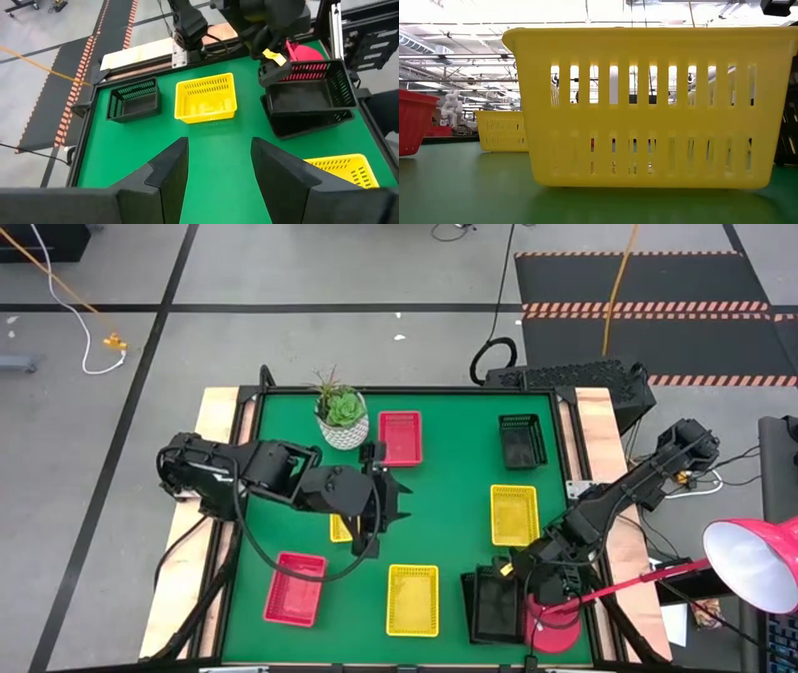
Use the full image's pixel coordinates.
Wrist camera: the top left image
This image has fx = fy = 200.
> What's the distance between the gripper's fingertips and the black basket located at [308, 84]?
0.433 metres
